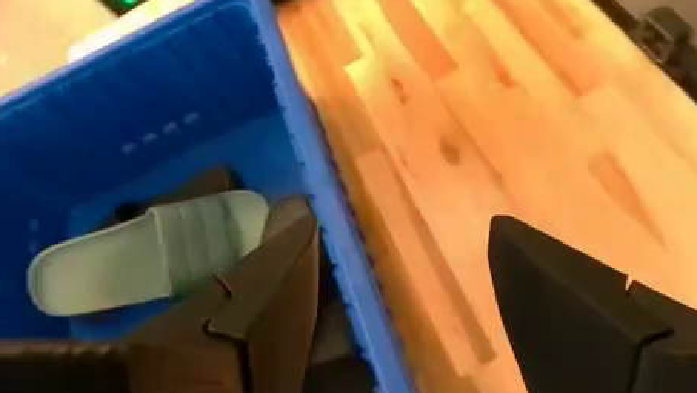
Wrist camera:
To push the green slide off the nearer of the photo's left and right edges, which side of it do I poke, right or left? -> Right
Once the photo is flipped left to right, which side of the frame holds the green slide, left or right? -> Right
The bin at [57, 137] gets reached by a sideways scan starting at the image centre if the scan goes which way, right or left? -> Left
